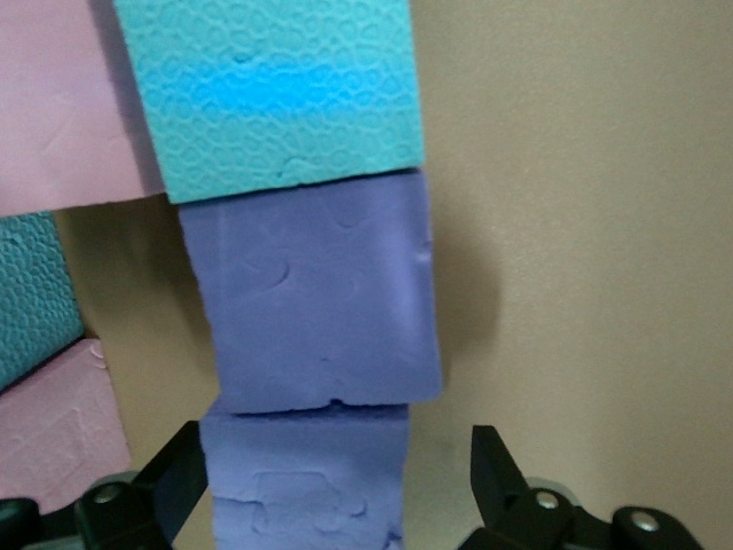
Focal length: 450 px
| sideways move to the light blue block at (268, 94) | 1.1 cm to the left |
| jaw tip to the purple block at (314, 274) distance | 8.5 cm |
